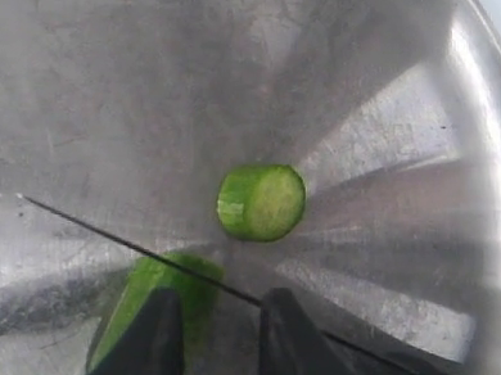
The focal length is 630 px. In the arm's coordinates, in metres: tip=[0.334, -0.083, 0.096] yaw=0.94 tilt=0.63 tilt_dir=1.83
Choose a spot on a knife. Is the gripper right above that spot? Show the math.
Knife: at (127, 243)
Going straight down, the gripper lands at: (134, 306)
Gap right in the image ≈ -0.002 m
Gap up in the image ≈ 0.017 m
Image right, in the arm's axes = (cos(yaw), sin(yaw)) = (cos(0.94), sin(0.94)) = (0.590, 0.808)
Image up, in the arm's axes = (-sin(yaw), cos(yaw)) = (-0.808, 0.590)
Move = gap right · image right + gap up · image up = -0.002 · (0.590, 0.808) + 0.017 · (-0.808, 0.590) = (-0.015, 0.008) m
Target = tip + move = (0.334, -0.083) + (-0.015, 0.008) = (0.319, -0.075) m
Distance to move = √((-0.015)² + 0.008²) = 0.017 m
Lined up (within 0.02 m)? 0.017 < 0.02, so yes
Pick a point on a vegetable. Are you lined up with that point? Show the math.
Vegetable: at (261, 202)
Going straight down, the gripper lands at: (134, 306)
Gap right in the image ≈ 0.032 m
Gap up in the image ≈ 0.029 m
Image right, in the arm's axes = (cos(yaw), sin(yaw)) = (cos(0.94), sin(0.94)) = (0.590, 0.808)
Image up, in the arm's axes = (-sin(yaw), cos(yaw)) = (-0.808, 0.590)
Move = gap right · image right + gap up · image up = 0.032 · (0.590, 0.808) + 0.029 · (-0.808, 0.590) = (-0.005, 0.043) m
Target = tip + move = (0.334, -0.083) + (-0.005, 0.043) = (0.329, -0.040) m
Distance to move = √((-0.005)² + 0.043²) = 0.043 m
Lined up (within 0.02 m)? 0.043 ≥ 0.02, so no
